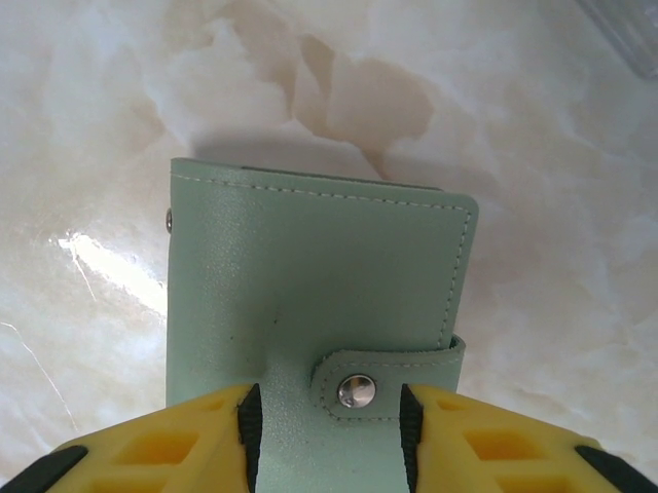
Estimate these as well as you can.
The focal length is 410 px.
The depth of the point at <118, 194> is 11 centimeters.
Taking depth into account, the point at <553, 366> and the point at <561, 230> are 5 centimeters apart.
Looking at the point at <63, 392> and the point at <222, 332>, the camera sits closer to the point at <222, 332>.
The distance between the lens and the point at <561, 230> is 12 centimeters.
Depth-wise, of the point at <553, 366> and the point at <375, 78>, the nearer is the point at <375, 78>.
